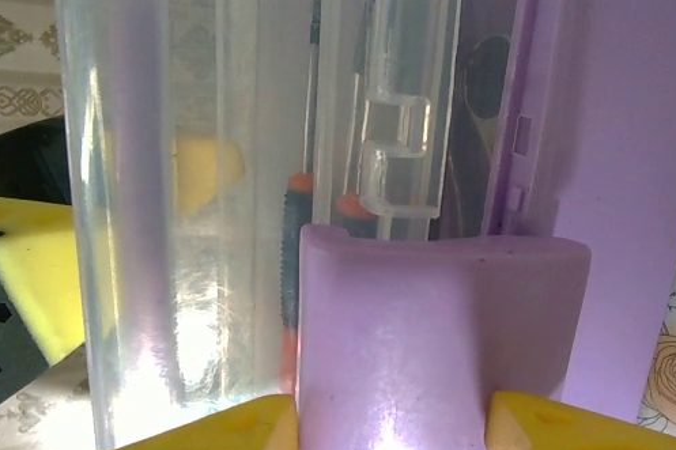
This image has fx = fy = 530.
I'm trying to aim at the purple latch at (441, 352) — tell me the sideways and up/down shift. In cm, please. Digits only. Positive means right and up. [+0.7, +1.5]
